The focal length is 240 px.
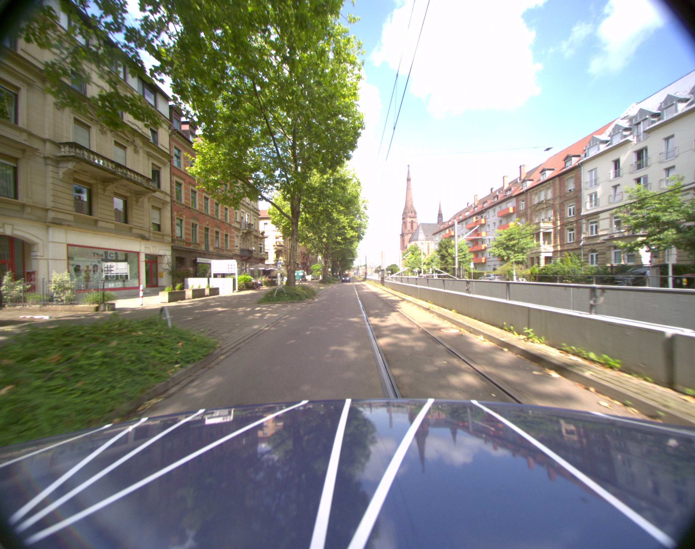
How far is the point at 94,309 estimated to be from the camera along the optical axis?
9.92 m

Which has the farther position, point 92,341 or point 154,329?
point 154,329

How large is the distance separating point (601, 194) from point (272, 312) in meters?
40.1

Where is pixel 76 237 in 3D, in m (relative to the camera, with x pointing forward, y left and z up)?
(14.16, 15.83, 2.30)

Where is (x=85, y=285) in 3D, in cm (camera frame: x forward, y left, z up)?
(1526, 1648, -53)

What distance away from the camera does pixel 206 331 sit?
7.28 meters

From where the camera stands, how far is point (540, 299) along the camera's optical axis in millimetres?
14682

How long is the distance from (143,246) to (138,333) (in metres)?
19.0

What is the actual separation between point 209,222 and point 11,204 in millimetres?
16830

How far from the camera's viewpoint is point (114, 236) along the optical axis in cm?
1635

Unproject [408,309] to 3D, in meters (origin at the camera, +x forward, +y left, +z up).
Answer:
(10.78, -2.62, -1.44)

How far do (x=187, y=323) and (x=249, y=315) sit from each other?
216cm

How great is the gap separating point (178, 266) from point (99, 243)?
6.27 metres

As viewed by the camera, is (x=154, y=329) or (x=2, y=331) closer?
(x=154, y=329)

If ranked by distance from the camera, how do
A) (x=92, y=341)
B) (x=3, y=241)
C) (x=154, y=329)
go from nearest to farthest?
1. (x=92, y=341)
2. (x=154, y=329)
3. (x=3, y=241)

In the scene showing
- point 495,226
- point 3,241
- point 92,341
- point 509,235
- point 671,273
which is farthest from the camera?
point 495,226

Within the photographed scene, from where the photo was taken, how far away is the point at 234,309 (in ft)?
38.4

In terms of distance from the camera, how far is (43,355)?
10.6 ft

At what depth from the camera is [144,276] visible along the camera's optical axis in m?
18.8

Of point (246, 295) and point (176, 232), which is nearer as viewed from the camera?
point (246, 295)

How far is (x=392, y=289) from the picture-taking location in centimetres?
2054

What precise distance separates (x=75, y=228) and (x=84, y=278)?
10.6 feet

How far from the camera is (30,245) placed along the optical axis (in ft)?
41.1
